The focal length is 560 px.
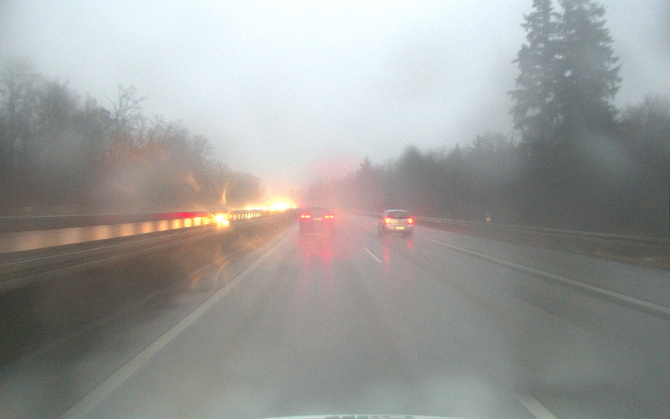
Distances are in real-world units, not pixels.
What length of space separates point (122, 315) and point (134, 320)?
183 mm

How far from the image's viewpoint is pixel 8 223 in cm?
696

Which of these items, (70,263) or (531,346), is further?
(70,263)

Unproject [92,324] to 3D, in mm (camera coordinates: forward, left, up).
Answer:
(6674, 2938, -1330)

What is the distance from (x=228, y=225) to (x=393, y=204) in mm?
9277

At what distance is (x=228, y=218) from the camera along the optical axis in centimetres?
2418

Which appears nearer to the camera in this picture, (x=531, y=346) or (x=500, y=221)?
(x=531, y=346)

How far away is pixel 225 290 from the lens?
10.5 meters

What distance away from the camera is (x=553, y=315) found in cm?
821

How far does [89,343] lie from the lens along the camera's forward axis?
6.50m

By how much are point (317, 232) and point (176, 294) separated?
1734cm

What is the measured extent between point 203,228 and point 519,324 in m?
13.7

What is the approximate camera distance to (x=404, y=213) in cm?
2971

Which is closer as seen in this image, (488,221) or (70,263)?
(70,263)

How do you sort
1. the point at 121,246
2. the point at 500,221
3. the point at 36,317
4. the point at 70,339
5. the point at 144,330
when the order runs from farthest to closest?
the point at 500,221, the point at 121,246, the point at 144,330, the point at 70,339, the point at 36,317

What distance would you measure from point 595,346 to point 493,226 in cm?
2772

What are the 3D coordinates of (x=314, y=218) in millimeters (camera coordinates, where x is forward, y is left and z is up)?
(27413, 1278, -562)

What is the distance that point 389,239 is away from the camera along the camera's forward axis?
29.5 metres

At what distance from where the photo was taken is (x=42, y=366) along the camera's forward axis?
539 cm

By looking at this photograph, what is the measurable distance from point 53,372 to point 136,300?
289 centimetres

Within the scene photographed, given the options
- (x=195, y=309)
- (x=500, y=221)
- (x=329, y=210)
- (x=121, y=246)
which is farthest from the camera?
(x=500, y=221)

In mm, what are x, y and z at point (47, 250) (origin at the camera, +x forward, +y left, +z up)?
(8448, 4386, -641)

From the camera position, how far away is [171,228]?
15078mm
